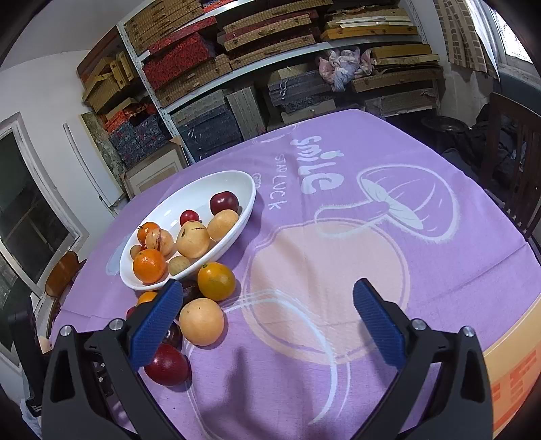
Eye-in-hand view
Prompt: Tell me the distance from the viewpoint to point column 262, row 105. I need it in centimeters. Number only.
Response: 123.7

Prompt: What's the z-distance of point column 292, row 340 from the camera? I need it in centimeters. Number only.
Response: 14.4

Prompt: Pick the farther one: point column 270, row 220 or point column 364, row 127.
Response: point column 364, row 127

